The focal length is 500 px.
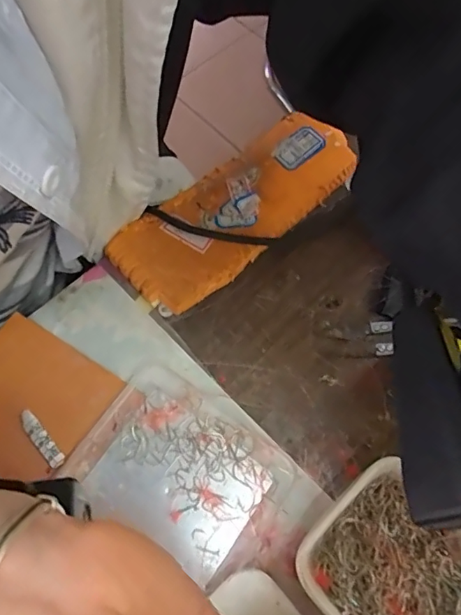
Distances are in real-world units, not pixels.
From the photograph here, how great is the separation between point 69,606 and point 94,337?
178mm

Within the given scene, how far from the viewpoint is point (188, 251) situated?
0.32 metres

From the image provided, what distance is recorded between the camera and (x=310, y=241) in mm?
338

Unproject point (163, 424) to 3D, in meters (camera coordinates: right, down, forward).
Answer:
(-0.039, 0.067, 0.285)

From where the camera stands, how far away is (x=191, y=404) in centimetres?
28.9

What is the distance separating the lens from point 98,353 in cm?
30.2

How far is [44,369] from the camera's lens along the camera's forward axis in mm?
294

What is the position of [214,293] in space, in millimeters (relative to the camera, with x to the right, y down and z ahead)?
(-10, -9, 322)

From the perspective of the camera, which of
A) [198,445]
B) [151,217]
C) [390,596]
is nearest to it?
[390,596]

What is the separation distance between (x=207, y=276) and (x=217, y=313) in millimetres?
25

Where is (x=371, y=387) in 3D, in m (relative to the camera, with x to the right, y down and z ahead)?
(0.085, 0.048, 0.304)

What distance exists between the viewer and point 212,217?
12.93 inches

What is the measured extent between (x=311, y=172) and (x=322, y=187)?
1.5 centimetres

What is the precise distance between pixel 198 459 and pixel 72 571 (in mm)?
130

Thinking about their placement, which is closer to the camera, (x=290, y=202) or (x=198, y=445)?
(x=198, y=445)

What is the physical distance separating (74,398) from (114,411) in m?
0.03

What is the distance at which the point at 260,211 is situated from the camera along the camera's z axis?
331mm

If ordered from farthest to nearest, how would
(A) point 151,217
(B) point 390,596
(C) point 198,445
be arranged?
(A) point 151,217
(C) point 198,445
(B) point 390,596

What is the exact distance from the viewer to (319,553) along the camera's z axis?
0.26m

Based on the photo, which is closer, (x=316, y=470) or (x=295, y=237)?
(x=316, y=470)

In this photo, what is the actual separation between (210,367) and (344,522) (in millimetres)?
112

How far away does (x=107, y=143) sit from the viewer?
25.6 centimetres

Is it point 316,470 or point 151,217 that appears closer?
point 316,470
